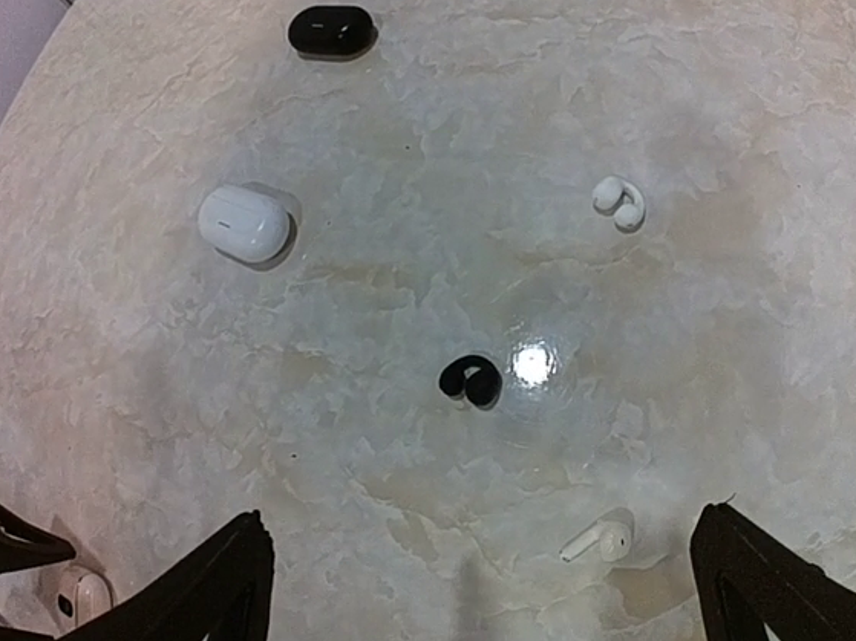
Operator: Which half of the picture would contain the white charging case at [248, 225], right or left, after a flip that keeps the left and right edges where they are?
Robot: left
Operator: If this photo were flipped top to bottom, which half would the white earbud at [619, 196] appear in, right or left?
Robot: right
